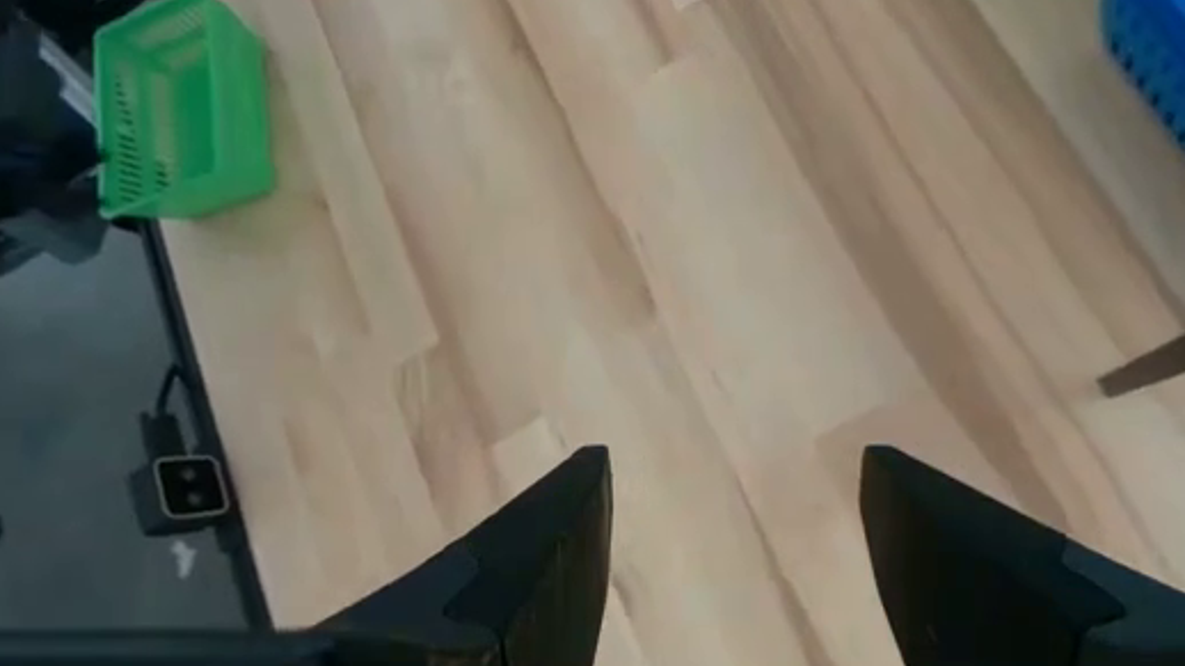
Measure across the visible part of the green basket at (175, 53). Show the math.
Actual size ≈ 12.7 cm
Opposite edges: (98, 105), (265, 97)
Size in the image = √((265 − 98)² + (105 − 97)²) = 167 px
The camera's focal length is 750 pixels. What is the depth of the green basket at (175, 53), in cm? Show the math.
Depth = focal length × actual size ÷ size in the image = 750 × 12.7 ÷ 167 = 57.0 cm
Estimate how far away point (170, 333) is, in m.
0.563
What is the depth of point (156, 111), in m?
0.577
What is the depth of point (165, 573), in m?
0.568
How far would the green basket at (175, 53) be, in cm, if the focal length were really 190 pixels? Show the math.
Depth = focal length × actual size ÷ size in the image = 190 × 12.7 ÷ 167 = 14.4 cm
